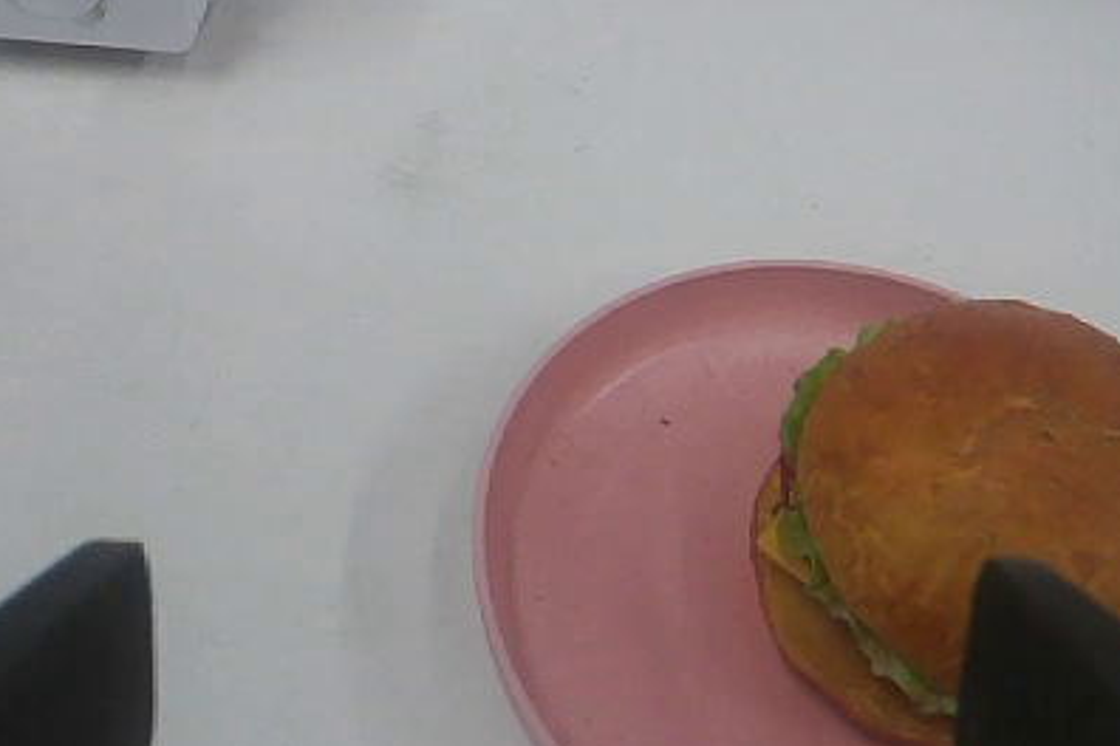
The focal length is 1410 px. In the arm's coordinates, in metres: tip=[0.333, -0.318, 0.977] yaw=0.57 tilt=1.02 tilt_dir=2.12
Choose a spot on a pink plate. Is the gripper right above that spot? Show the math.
Pink plate: at (603, 586)
Spot straight below the gripper: below the image
Gap right in the image: about 0.025 m
Gap up in the image: about 0.121 m
Image right, in the arm's axes = (cos(yaw), sin(yaw)) = (cos(0.57), sin(0.57)) = (0.842, 0.540)
Image up, in the arm's axes = (-sin(yaw), cos(yaw)) = (-0.540, 0.842)
Move = gap right * image right + gap up * image up = 0.025 * (0.842, 0.540) + 0.121 * (-0.540, 0.842) = (-0.044, 0.115) m
New position = tip + move = (0.333, -0.318) + (-0.044, 0.115) = (0.289, -0.203) m
Length of the move = sqrt((-0.044)^2 + 0.115^2) = 0.123 m
Lined up (within 0.02 m)? 0.123 >= 0.02, so no
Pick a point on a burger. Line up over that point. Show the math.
Burger: at (999, 504)
Spot straight below the gripper: below the image
Gap right in the image: about 0.103 m
Gap up in the image: about 0.100 m
Image right, in the arm's axes = (cos(yaw), sin(yaw)) = (cos(0.57), sin(0.57)) = (0.842, 0.540)
Image up, in the arm's axes = (-sin(yaw), cos(yaw)) = (-0.540, 0.842)
Move = gap right * image right + gap up * image up = 0.103 * (0.842, 0.540) + 0.100 * (-0.540, 0.842) = (0.033, 0.140) m
New position = tip + move = (0.333, -0.318) + (0.033, 0.140) = (0.366, -0.178) m
Length of the move = sqrt(0.033^2 + 0.140^2) = 0.144 m
Already lined up (within 0.02 m)? 0.144 >= 0.02, so no
